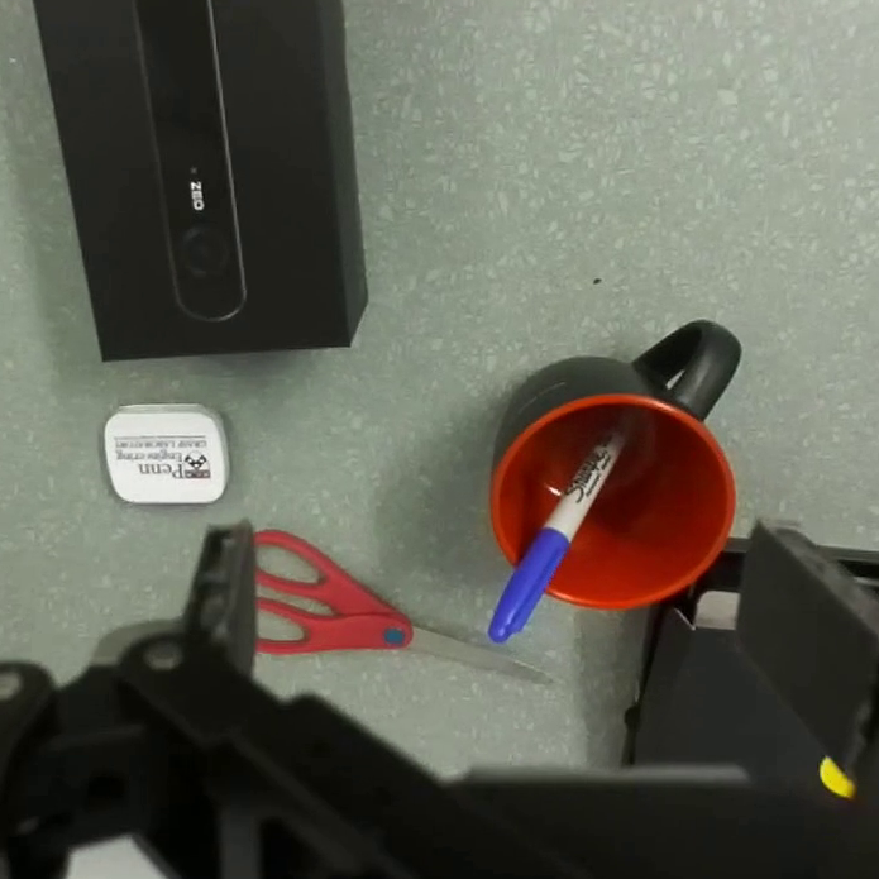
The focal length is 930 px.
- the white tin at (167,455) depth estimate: 458 millimeters.
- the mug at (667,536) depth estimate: 383 millimeters.
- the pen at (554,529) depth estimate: 365 millimeters.
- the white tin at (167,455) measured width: 63 millimeters.
